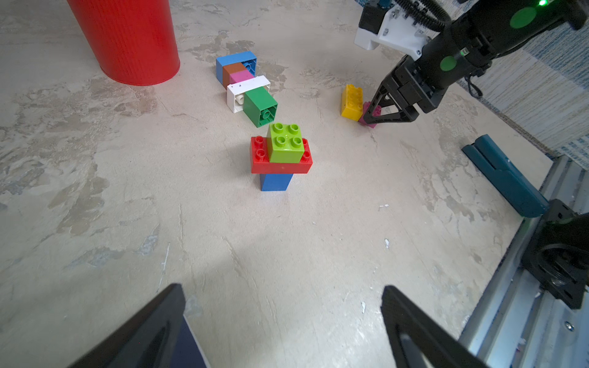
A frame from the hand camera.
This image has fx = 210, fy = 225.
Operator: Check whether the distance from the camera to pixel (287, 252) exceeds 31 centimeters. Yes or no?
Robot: no
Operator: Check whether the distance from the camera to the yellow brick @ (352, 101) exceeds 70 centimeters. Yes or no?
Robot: no
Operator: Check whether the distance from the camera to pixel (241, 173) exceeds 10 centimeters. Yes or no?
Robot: yes
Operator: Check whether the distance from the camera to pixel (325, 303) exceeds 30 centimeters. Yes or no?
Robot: no
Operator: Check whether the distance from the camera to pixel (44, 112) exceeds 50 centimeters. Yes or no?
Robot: no
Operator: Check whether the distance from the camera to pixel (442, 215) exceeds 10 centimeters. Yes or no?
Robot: yes
